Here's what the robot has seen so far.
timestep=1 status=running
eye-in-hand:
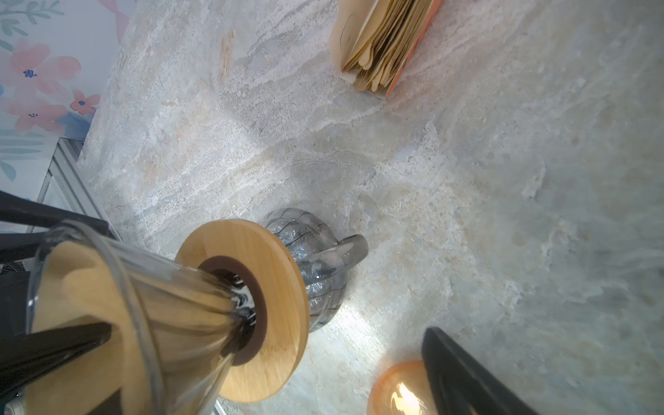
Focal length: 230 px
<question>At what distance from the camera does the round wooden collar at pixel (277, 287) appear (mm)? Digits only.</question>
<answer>124</answer>
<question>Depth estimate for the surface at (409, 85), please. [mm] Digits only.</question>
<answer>196</answer>
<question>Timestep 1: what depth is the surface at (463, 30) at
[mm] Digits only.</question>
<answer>180</answer>
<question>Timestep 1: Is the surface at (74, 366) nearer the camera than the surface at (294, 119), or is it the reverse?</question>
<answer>surface at (74, 366)</answer>
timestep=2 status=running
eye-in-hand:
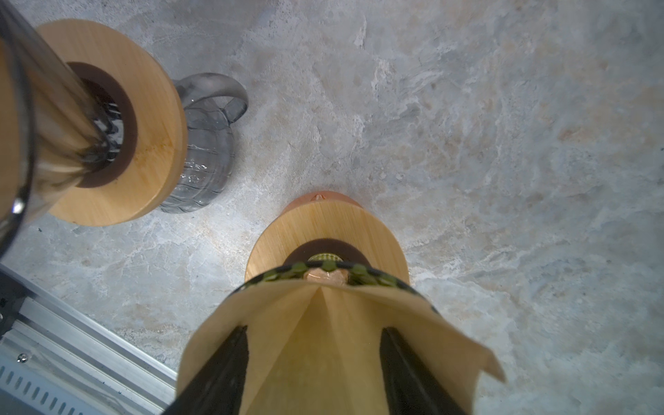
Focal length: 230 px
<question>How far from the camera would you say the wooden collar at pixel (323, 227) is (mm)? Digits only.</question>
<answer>136</answer>
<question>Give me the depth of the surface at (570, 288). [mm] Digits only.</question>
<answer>240</answer>
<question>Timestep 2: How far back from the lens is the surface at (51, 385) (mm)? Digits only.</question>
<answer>266</answer>
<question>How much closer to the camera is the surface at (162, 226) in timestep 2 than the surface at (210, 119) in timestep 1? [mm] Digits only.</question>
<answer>45</answer>
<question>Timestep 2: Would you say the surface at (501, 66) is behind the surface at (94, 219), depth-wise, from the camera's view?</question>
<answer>yes</answer>
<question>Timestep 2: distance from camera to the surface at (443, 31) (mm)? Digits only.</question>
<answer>213</answer>
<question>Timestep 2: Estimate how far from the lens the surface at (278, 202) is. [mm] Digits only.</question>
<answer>236</answer>
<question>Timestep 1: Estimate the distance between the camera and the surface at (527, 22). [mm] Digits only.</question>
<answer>165</answer>
